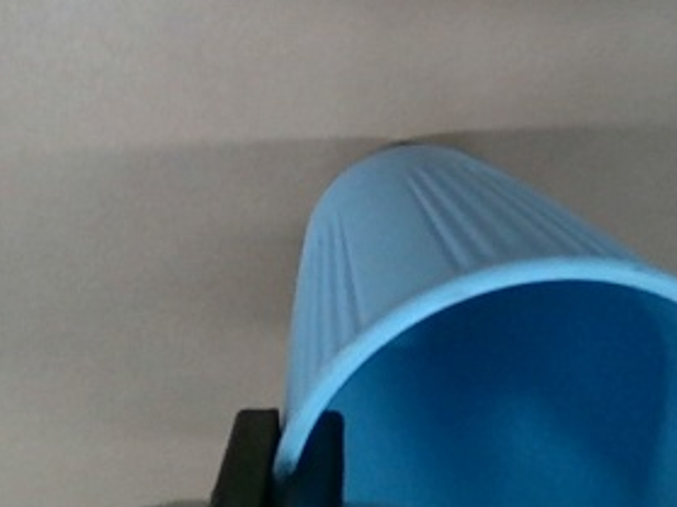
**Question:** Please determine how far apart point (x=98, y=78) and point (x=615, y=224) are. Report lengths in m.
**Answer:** 0.138

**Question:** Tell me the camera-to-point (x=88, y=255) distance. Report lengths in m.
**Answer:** 0.250

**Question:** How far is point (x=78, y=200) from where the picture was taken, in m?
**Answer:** 0.244

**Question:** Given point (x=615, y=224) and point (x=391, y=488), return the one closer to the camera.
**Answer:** point (x=391, y=488)

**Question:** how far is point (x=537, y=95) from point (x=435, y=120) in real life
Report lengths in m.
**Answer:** 0.026

